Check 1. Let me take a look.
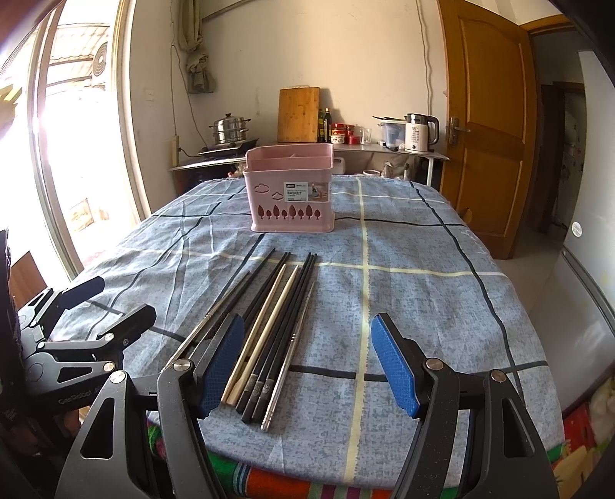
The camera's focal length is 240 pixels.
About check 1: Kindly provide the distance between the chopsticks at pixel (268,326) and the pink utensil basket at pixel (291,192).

0.228 metres.

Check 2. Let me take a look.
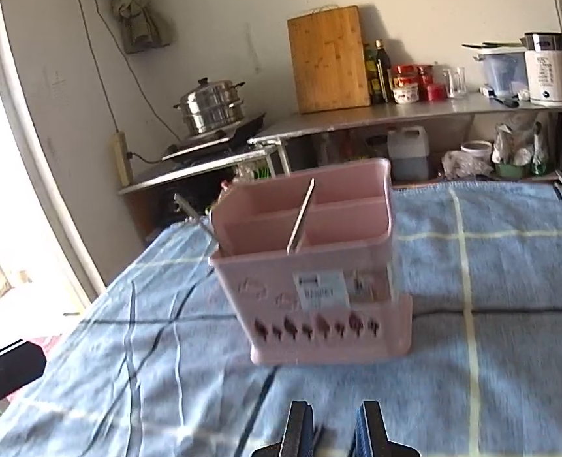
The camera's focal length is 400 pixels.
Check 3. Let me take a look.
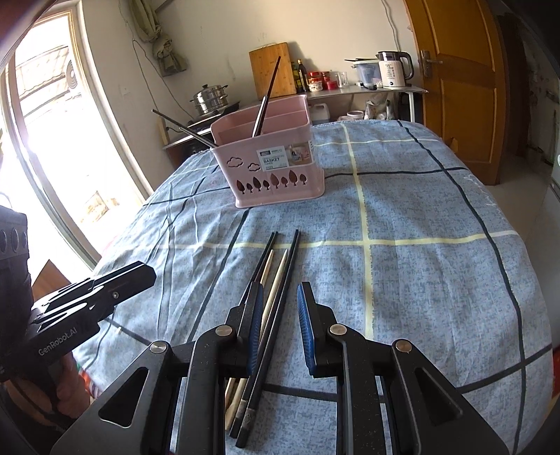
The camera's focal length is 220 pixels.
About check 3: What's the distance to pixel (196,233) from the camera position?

0.328 metres.

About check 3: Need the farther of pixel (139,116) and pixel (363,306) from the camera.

Pixel (139,116).

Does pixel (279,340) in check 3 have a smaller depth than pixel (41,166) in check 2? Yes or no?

Yes.

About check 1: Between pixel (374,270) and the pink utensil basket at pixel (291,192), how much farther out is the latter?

0.074 metres.

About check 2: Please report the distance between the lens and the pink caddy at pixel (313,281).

0.299 metres.

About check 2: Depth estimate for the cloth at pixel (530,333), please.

0.278 metres.

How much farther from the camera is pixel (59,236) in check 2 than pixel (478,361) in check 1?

1.288 metres.

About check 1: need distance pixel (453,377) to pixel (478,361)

0.160 metres.

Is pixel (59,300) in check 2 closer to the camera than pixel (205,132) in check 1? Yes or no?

No.

